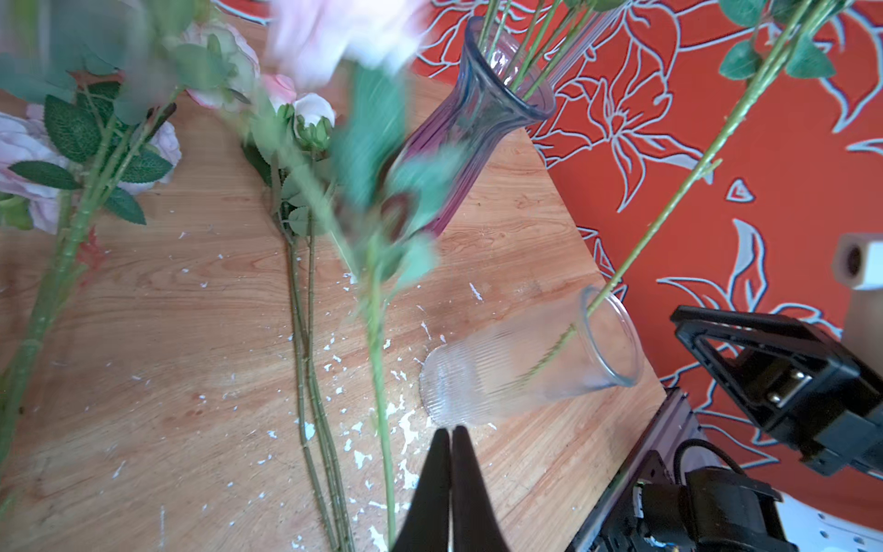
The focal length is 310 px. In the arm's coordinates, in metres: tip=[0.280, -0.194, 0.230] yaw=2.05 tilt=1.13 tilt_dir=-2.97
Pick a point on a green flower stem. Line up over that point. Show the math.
Green flower stem: pixel (378, 343)
Spot straight below the gripper: (297, 466)
Gap right in the image ≈ 0.051 m
Gap up in the image ≈ 0.100 m
Image right, in the arm's axes = (cos(yaw), sin(yaw)) = (cos(2.05), sin(2.05)) = (-0.461, 0.887)
Image up, in the arm's axes = (-sin(yaw), cos(yaw)) = (-0.887, -0.461)
Move = gap right × image right + gap up × image up = 0.051 × (-0.461, 0.887) + 0.100 × (-0.887, -0.461) = (-0.112, -0.001) m
Target = tip + move = (0.280, -0.194) + (-0.112, -0.001) = (0.168, -0.195) m
Length of the move = √((-0.112)² + (-0.001)²) = 0.112 m
Lined up before moving (within 0.02 m)? 0.112 ≥ 0.02, so no
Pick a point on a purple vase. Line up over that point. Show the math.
Purple vase: pixel (483, 112)
Spot straight below the gripper: (297, 466)
Gap right in the image ≈ 0.052 m
Gap up in the image ≈ 0.234 m
Image right, in the arm's axes = (cos(yaw), sin(yaw)) = (cos(2.05), sin(2.05)) = (-0.461, 0.887)
Image up, in the arm's axes = (-sin(yaw), cos(yaw)) = (-0.887, -0.461)
Move = gap right × image right + gap up × image up = 0.052 × (-0.461, 0.887) + 0.234 × (-0.887, -0.461) = (-0.232, -0.062) m
Target = tip + move = (0.280, -0.194) + (-0.232, -0.062) = (0.048, -0.256) m
Length of the move = √((-0.232)² + (-0.062)²) = 0.240 m
Lined up before moving (within 0.02 m)? 0.240 ≥ 0.02, so no
